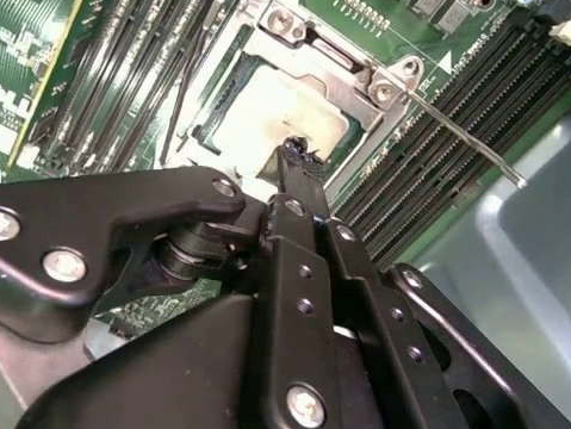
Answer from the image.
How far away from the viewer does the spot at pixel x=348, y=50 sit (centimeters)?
16.9
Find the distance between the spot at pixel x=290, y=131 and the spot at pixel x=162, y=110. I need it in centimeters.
5.1
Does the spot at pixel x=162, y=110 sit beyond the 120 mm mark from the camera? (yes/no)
yes
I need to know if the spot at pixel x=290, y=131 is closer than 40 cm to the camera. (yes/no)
yes
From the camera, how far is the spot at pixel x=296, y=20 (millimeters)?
162
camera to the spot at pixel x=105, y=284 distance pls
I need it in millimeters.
72
